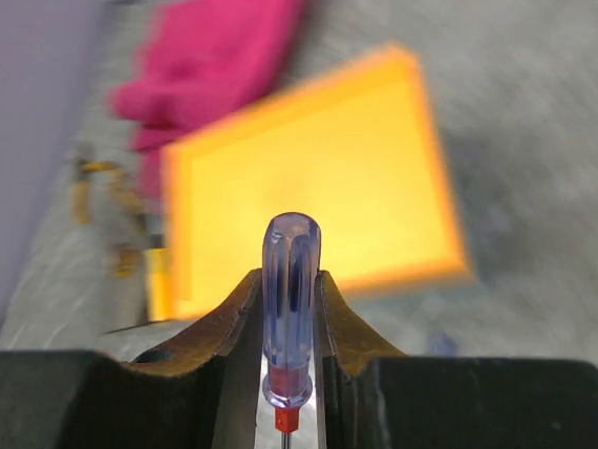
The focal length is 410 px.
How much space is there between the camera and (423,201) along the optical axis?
0.27 meters

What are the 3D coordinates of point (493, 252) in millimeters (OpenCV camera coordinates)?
(177, 25, 372)

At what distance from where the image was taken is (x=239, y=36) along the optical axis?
523 mm

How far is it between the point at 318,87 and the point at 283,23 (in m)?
0.22

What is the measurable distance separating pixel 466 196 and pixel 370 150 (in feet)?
0.50

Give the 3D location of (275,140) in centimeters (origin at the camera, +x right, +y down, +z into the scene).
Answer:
(-1.9, -6.9, 34.1)

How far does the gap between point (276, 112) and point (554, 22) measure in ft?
0.96

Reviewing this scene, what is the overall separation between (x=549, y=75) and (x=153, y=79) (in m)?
0.45

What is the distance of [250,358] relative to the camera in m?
0.10

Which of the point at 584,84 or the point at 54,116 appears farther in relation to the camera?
the point at 54,116

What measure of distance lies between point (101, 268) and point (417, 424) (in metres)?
0.69

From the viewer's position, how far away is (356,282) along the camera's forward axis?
276mm

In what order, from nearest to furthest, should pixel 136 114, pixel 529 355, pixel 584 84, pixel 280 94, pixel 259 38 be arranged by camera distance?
pixel 529 355
pixel 584 84
pixel 259 38
pixel 280 94
pixel 136 114

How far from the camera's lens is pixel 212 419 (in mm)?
61

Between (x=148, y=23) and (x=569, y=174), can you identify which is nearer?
(x=569, y=174)

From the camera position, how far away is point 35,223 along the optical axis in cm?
79.3

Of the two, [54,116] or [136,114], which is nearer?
[136,114]

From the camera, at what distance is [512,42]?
41.1 cm

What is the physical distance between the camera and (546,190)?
363mm

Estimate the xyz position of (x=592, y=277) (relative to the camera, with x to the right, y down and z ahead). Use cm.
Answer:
(24.0, 4.3, 33.1)

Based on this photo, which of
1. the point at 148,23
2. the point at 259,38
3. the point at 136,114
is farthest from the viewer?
the point at 148,23

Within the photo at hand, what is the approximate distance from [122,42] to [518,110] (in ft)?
2.29

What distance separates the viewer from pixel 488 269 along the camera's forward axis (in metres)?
0.37
